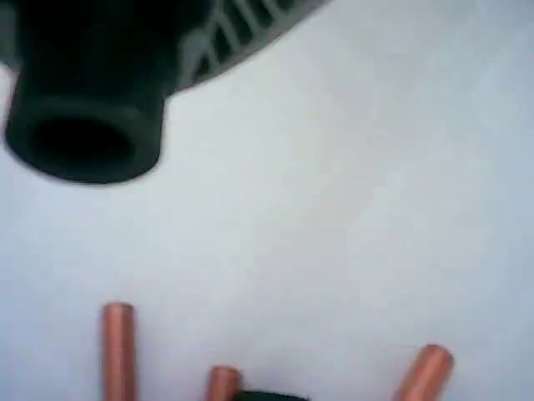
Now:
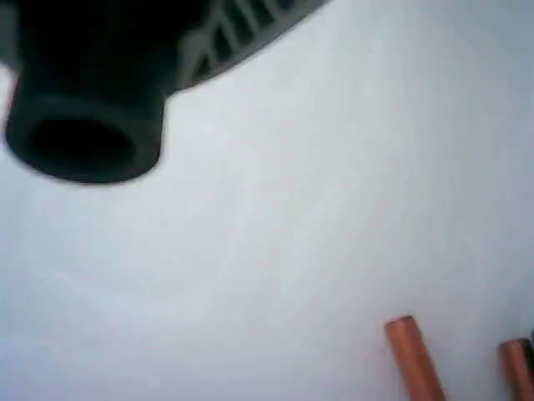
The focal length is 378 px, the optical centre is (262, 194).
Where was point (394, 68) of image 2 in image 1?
[509, 152]
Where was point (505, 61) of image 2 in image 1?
out of view
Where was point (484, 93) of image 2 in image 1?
out of view
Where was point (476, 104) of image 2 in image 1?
out of view
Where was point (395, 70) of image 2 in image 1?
[510, 154]
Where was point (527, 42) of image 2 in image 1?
out of view
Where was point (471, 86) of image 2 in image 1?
out of view
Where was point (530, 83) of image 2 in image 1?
out of view
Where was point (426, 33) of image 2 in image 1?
out of view
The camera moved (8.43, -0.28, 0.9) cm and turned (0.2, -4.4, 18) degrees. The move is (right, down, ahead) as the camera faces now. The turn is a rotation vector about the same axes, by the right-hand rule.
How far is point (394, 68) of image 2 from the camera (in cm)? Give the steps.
Match in image 1: (509, 152)
Lens distortion: small
Without the rotation = (509, 152) rotated by (-0.2, 4.4, -18) degrees = (525, 68)
Parallax in x = 525 - 394 = 131 px
Pixels from centre = 525 - 262 = 263 px
Depth = (focal length * move right - pixels from centre * move ahead) / parallax = (378 * 8.43 - 263 * 0.9) / 131 = (3186.54 - 236.7) / 131 = 2949.84 / 131 = 22.5 cm
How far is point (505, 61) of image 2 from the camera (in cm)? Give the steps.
Match in image 1: out of view, so can't triangulate
Estimated depth ≈ 22.7 cm
